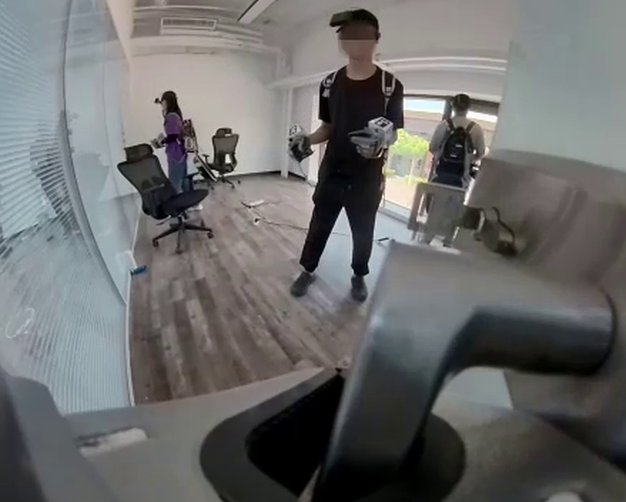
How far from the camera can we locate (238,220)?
8.519 feet

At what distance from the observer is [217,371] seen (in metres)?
0.969

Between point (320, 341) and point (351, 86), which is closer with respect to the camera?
point (351, 86)

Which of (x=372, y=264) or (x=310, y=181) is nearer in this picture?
(x=372, y=264)

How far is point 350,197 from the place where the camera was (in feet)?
4.146

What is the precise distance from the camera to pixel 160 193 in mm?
1756

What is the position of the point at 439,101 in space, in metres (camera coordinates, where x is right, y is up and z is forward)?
(1.571, 1.959, 2.181)

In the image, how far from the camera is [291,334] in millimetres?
1205

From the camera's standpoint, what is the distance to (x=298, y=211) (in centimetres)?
292.6

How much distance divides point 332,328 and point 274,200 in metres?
2.514

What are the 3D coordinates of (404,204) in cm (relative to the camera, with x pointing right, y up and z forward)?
(135.6, 70.9, 301.8)

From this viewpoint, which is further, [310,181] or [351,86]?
[310,181]

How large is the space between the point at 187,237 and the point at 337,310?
68.76 inches

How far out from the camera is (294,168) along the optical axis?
4.747 m

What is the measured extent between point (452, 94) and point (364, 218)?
223.4 cm

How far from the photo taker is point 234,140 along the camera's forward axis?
3.414m

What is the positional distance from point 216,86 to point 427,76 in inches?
144.28

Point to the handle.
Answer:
(494, 314)
